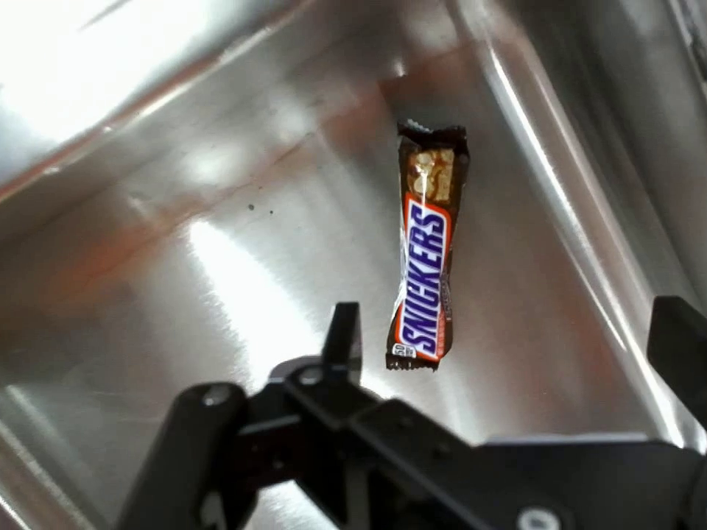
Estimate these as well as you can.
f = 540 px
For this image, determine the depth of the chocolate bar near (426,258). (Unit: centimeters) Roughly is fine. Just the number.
26
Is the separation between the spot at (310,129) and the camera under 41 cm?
Yes
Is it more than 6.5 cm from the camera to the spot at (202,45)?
Yes
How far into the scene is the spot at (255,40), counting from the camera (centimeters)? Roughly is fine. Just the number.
16
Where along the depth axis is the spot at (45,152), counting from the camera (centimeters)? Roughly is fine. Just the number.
17
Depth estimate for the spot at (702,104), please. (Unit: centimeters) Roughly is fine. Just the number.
15
